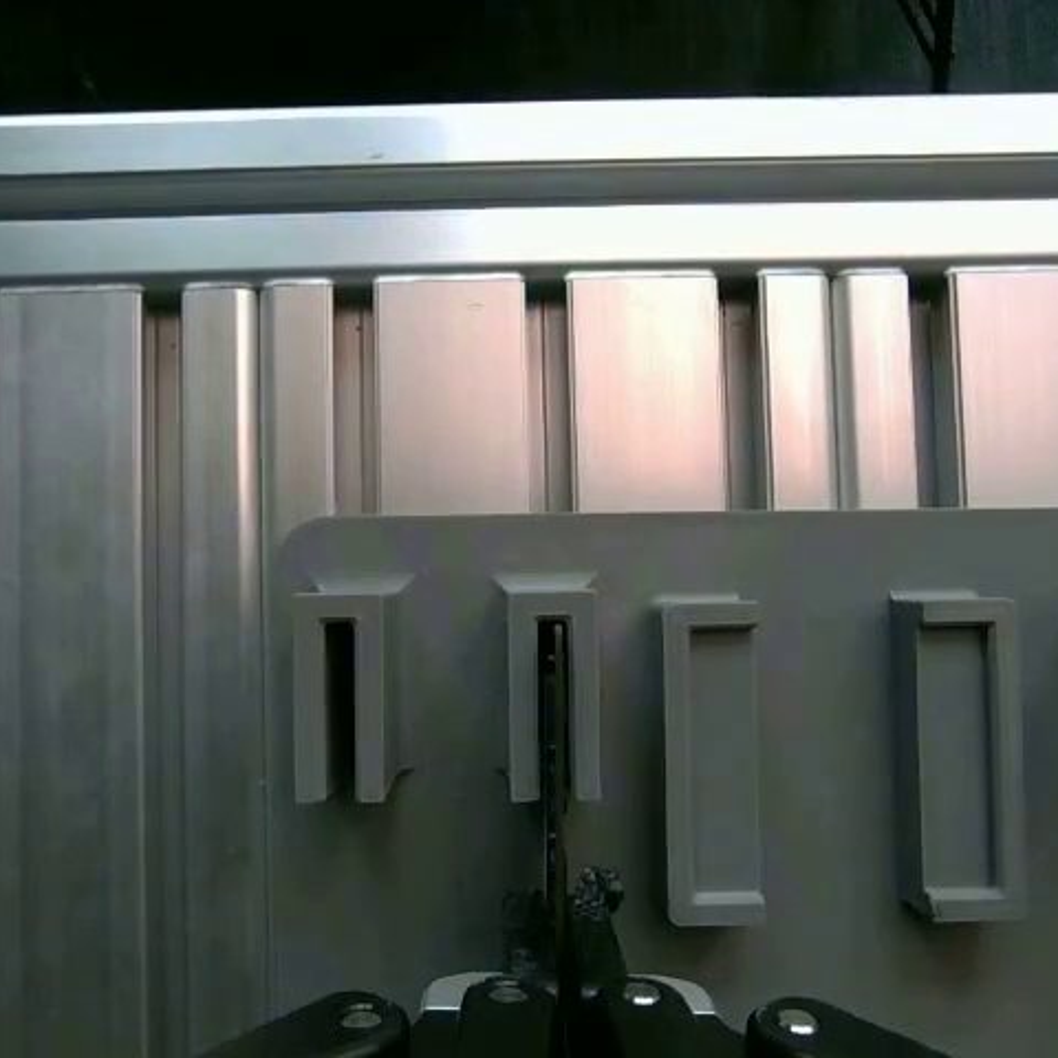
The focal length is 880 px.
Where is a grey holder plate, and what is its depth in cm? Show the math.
Pixel: (816, 554)
Endpoints: (728, 514), (728, 1010)
Span in the image = 1010 - 514 = 496 px
Real span ≈ 9.6 cm
Distance = focal length · real span / span in the image = 880 · 9.6 / 496 = 17.0 cm
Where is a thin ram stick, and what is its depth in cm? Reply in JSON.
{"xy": [552, 717], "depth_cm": 14.8}
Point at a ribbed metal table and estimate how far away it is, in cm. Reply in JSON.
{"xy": [444, 397], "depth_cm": 17.7}
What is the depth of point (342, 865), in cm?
16.9
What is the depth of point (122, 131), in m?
0.178
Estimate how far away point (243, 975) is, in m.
0.173
